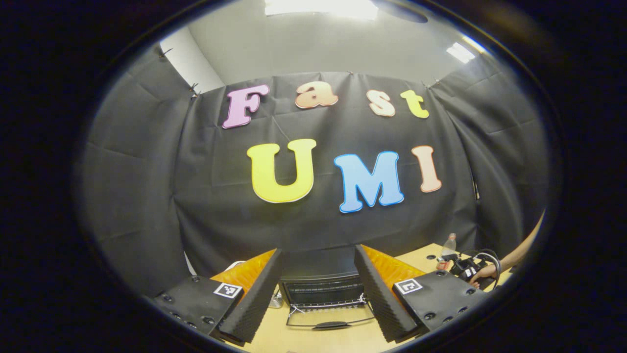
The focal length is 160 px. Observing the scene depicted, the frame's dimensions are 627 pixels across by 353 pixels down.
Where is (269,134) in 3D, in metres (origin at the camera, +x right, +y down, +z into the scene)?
(-0.247, -0.284, 0.804)

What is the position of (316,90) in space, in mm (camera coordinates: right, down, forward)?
(17, -667, 880)

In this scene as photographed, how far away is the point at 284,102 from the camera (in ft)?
2.801

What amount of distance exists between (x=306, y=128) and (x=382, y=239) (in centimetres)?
80.0

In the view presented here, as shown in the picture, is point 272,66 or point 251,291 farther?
point 272,66

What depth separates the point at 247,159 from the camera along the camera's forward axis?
763 mm

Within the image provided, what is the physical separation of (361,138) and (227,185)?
77.1 cm

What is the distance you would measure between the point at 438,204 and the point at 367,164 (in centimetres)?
56.6

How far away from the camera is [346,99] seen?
0.854 metres

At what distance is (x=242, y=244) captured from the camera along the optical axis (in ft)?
2.291

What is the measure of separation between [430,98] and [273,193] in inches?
59.48

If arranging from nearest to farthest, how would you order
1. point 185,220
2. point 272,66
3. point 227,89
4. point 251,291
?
point 251,291 → point 185,220 → point 227,89 → point 272,66

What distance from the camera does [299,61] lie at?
1519mm

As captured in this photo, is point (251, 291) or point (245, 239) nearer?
point (251, 291)

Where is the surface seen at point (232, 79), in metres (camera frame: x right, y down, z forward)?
(-1.233, -1.730, 1.665)

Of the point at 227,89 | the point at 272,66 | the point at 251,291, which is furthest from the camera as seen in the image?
the point at 272,66

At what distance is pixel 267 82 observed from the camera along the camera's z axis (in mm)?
890

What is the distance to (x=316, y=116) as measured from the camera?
32.79 inches

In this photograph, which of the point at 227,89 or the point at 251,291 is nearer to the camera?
the point at 251,291

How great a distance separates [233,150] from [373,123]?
32.27 inches

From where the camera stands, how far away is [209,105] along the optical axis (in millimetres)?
802

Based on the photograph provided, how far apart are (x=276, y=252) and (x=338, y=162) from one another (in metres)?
0.680

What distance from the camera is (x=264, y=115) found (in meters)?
0.831
